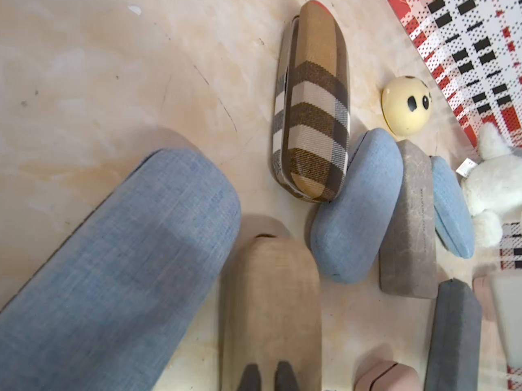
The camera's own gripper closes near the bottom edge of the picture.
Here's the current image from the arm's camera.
Operator: left or right of the gripper, the plaid case at (x=309, y=158)?
Robot: right
Operator: For alignment with the panda-faced ball at (x=407, y=102), how should the TCP move across and up or down in its own frame?
Robot: right 16.7 centimeters and up 6.0 centimeters
Operator: remaining fingertip advance to the plaid case at (x=309, y=158)?
Robot: about 12.3 centimeters
Operator: Determine whether the blue fabric case at (x=453, y=219) is within 50 centimeters of the end-effector fingertips. Yes or no?
Robot: yes
Operator: If we only count the gripper's forward direction, how far is the panda-faced ball at (x=407, y=102) from the fingertips?
Robot: about 28.7 centimeters
